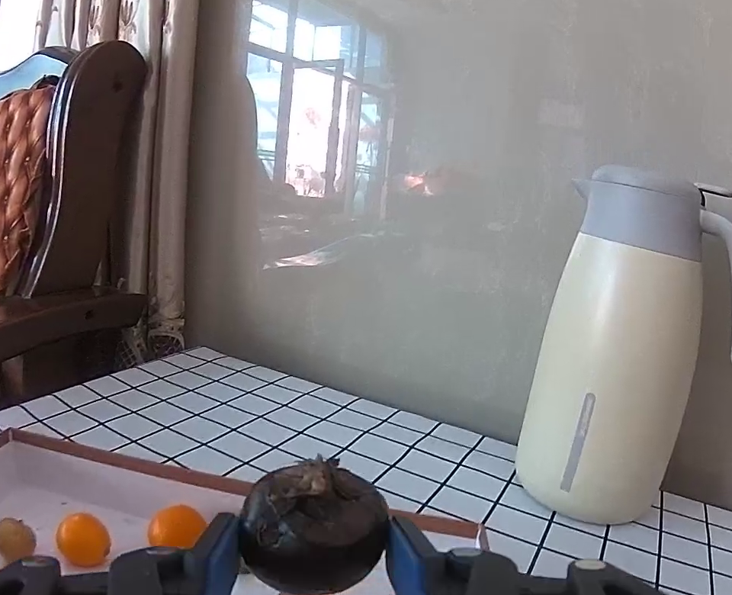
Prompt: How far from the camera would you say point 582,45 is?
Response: 51 cm

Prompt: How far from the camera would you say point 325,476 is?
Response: 14 cm

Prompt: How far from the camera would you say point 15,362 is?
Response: 59 cm

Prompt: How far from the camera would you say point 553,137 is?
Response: 54 cm

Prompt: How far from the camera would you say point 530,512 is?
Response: 42 cm

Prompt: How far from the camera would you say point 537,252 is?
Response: 56 cm

